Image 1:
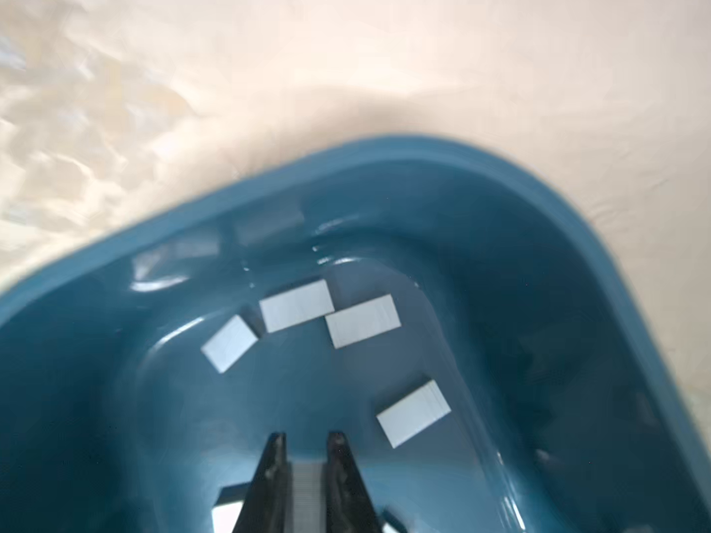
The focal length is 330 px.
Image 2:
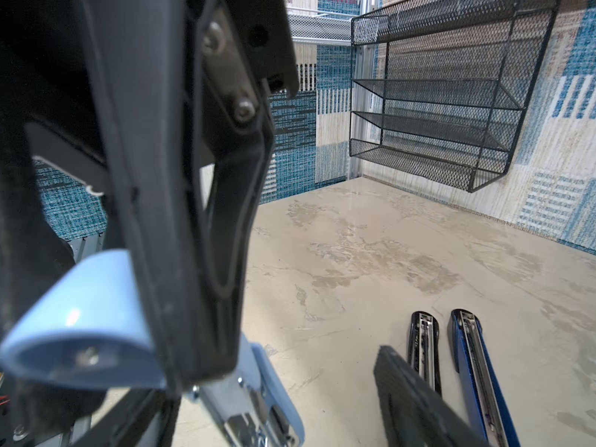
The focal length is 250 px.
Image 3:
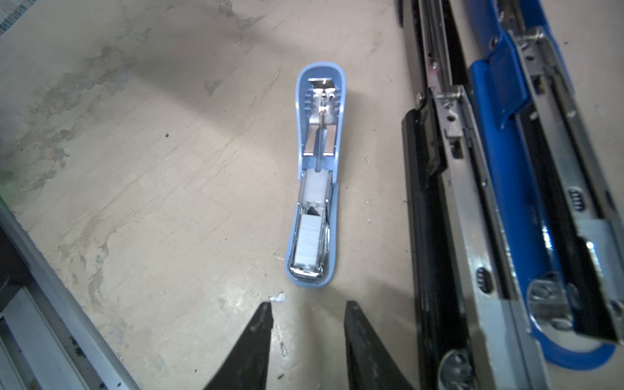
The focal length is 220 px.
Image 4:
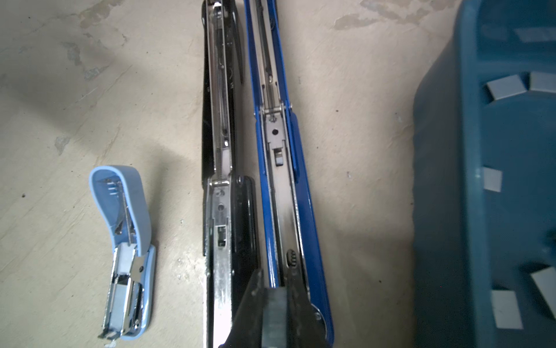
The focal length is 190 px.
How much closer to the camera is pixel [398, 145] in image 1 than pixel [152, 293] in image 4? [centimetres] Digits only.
6.4
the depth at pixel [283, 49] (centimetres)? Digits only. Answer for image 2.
8.5
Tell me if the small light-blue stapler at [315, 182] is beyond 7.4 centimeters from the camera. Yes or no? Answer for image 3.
yes
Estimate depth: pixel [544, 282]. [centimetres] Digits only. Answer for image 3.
9.6
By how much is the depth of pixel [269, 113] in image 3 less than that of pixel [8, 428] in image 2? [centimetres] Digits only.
4.4
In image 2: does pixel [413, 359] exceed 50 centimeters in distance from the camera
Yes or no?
no
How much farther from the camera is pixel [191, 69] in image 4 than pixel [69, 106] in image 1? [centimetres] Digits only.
4.6
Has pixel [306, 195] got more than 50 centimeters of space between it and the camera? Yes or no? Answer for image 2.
yes
